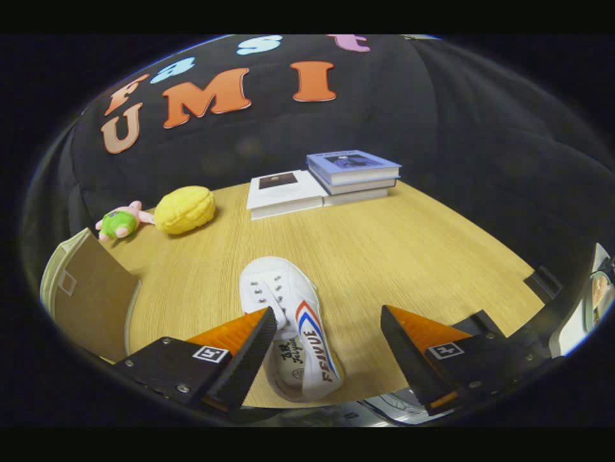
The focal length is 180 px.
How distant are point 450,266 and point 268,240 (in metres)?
0.273

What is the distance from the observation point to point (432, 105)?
53.5 centimetres

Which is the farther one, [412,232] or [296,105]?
[296,105]

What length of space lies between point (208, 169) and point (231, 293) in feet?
1.810

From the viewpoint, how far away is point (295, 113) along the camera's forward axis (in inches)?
20.89

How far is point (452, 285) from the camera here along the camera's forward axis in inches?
6.58

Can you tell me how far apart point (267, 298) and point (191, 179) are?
639 mm

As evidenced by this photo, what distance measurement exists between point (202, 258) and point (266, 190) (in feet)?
0.645

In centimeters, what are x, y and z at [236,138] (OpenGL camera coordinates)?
(-25.5, 32.4, -53.2)

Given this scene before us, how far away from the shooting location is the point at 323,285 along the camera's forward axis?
19.5 centimetres

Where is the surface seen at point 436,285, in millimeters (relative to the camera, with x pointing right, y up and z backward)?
(159, -69, -172)

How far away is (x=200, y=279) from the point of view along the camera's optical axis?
0.215 meters

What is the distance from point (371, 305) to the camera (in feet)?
0.550

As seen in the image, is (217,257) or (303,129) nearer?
(217,257)

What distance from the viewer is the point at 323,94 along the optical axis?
0.500 m

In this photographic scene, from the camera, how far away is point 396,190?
0.377 metres

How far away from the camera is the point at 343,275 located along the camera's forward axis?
0.670ft

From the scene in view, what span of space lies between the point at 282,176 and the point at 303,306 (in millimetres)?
390

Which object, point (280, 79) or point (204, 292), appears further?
point (280, 79)

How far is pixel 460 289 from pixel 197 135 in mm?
794

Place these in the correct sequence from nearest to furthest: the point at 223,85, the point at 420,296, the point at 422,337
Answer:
1. the point at 422,337
2. the point at 420,296
3. the point at 223,85

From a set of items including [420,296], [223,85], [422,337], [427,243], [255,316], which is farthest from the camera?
[223,85]

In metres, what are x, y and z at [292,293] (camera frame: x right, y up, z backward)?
(-0.013, -0.053, -0.145)
